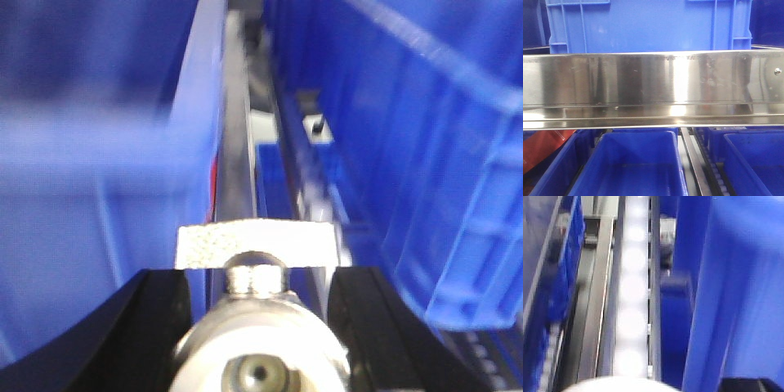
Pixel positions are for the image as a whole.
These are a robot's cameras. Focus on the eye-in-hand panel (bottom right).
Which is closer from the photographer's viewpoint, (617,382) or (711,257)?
(617,382)

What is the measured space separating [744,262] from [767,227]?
0.037m

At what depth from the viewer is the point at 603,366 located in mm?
305

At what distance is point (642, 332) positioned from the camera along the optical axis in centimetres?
32.4

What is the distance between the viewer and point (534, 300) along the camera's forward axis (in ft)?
0.994

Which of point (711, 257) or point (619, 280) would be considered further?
point (619, 280)

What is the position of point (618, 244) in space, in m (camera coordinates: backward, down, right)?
(-0.397, -0.044, -0.031)

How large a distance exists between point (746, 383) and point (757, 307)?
7.0cm

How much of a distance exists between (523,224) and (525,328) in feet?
0.336

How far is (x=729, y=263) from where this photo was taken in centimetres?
18.2

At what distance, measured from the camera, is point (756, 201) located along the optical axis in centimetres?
13.1

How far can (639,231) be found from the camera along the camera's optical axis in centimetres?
41.4

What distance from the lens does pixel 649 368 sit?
0.999 feet

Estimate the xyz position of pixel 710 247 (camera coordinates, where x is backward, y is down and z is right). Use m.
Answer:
(-0.187, -0.019, 0.023)

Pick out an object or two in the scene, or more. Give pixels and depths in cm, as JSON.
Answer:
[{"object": "white roller track", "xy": [635, 266], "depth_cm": 37.8}]

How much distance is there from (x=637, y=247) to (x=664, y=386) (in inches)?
11.81

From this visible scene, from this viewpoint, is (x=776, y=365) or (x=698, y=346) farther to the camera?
(x=698, y=346)

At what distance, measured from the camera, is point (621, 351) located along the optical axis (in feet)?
1.017
